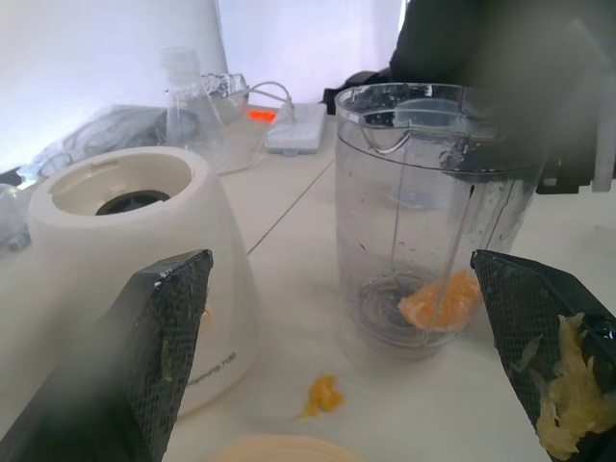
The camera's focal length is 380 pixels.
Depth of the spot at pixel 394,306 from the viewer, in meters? 0.252
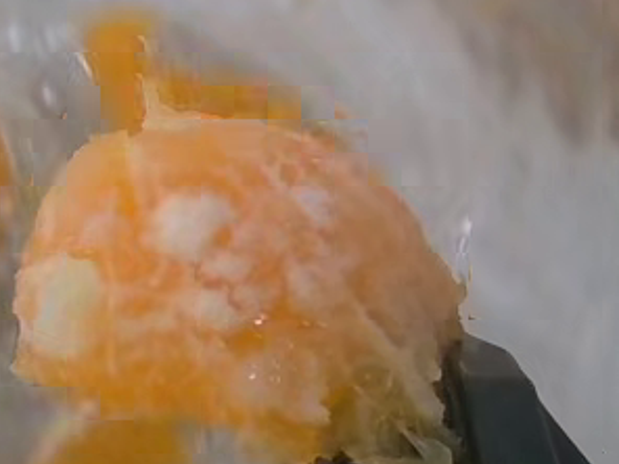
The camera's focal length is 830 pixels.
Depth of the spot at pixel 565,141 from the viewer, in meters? 0.169
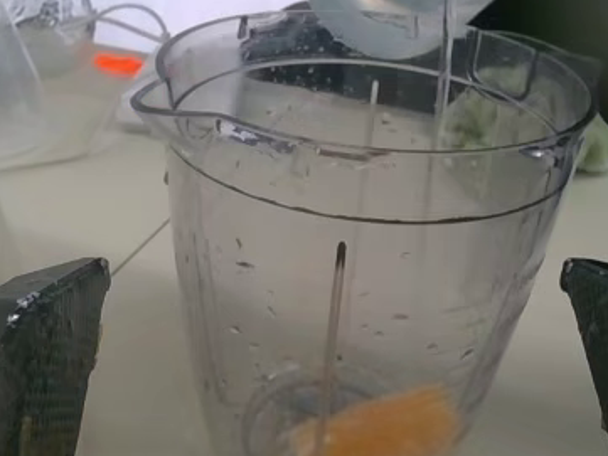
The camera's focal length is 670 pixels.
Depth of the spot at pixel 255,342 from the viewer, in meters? 0.192
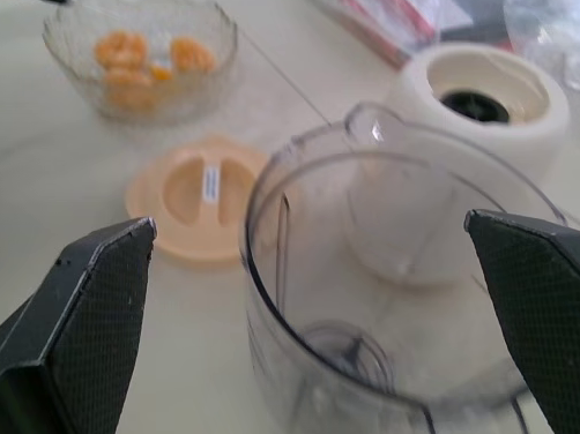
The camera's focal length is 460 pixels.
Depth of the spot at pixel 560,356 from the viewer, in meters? 0.074
